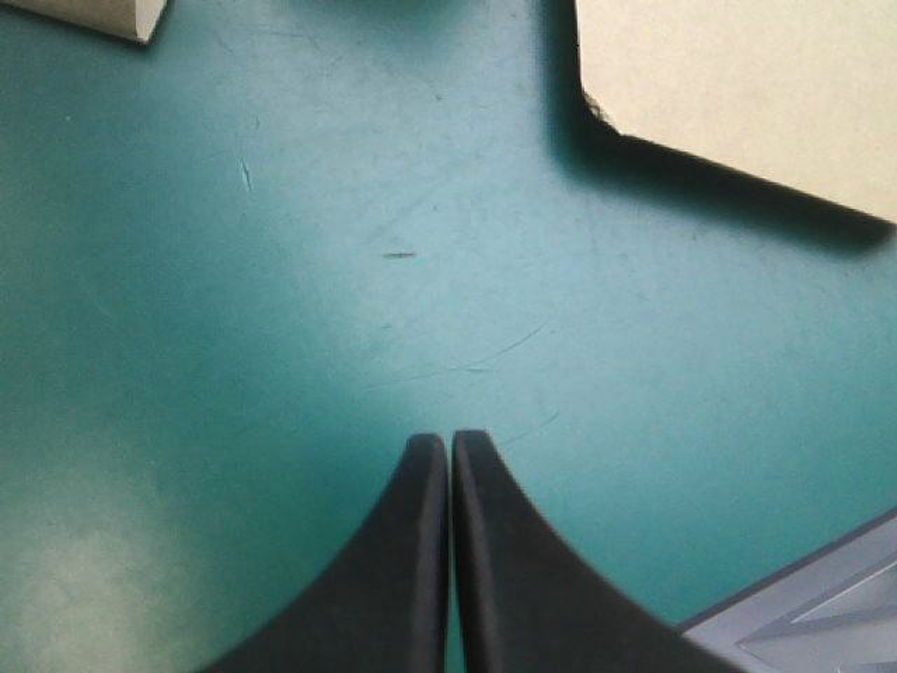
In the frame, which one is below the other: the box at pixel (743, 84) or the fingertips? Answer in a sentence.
The fingertips appear below the box at pixel (743, 84) in the frame.

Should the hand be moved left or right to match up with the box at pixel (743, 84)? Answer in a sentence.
In the photo, the box at pixel (743, 84) is found to the right of the gripper.

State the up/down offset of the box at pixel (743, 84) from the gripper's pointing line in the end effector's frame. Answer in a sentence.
In the eye-in-hand camera, the up/down gap between the gripper's aim and the box at pixel (743, 84) is 0.058 m up.

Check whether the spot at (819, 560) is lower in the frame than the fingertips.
Yes.

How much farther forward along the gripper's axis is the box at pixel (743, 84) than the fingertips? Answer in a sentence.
Depth-wise, along the approach, the box at pixel (743, 84) lies in front of the fingers by 0.132 m.

